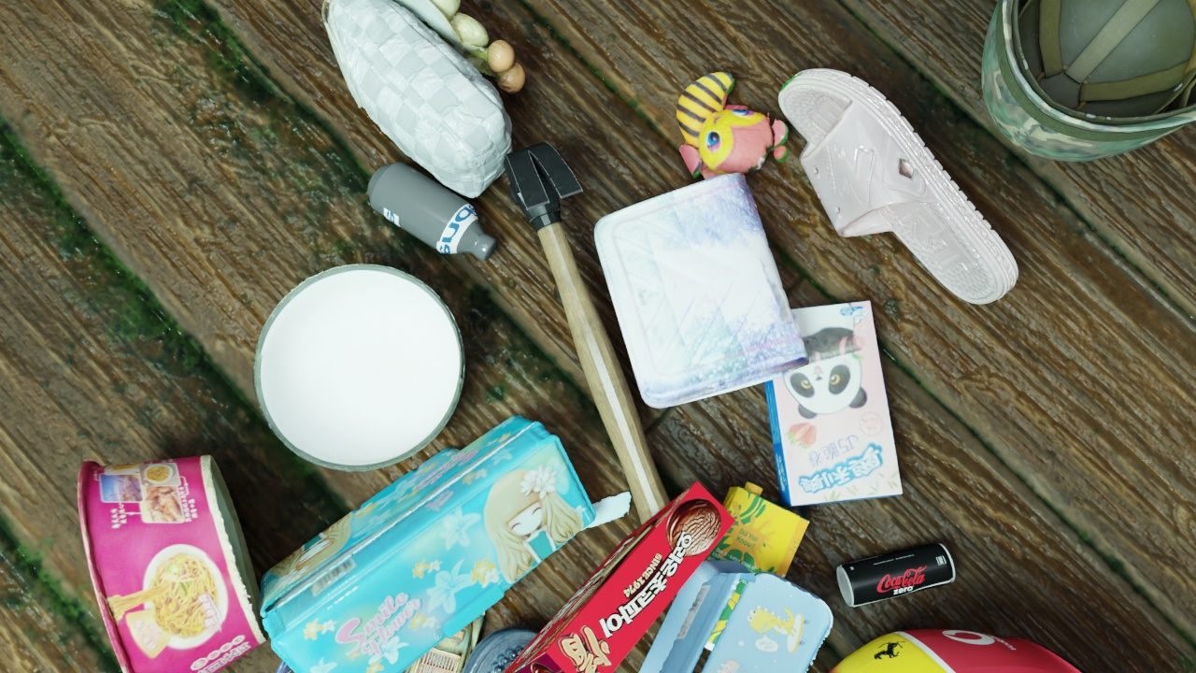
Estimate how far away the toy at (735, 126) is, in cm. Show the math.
Endpoints: (679, 126), (787, 127)
True size ≈ 8.9 cm
Apparent size = √((787 − 679)² + (127 − 126)²) = 108 px
Focal length ≈ 860 px
Distance = focal length × true size ÷ apparent size = 860 × 8.9 ÷ 108 = 70.9 cm
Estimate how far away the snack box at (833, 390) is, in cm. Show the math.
Endpoints: (813, 306), (842, 501)
True size ≈ 15.5 cm
Apparent size = √((842 − 813)² + (501 − 306)²) = 197 px
Distance = focal length × true size ÷ apparent size = 860 × 15.5 ÷ 197 = 67.7 cm
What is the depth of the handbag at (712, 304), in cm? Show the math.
Endpoints: (663, 193), (730, 392)
True size ≈ 16.2 cm
Apparent size = √((730 − 663)² + (392 − 193)²) = 210 px
Distance = focal length × true size ÷ apparent size = 860 × 16.2 ÷ 210 = 66.3 cm
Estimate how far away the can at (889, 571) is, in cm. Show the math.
Endpoints: (838, 587), (953, 561)
True size ≈ 9.0 cm
Apparent size = √((953 − 838)² + (587 − 561)²) = 118 px
Distance = focal length × true size ÷ apparent size = 860 × 9.0 ÷ 118 = 65.6 cm
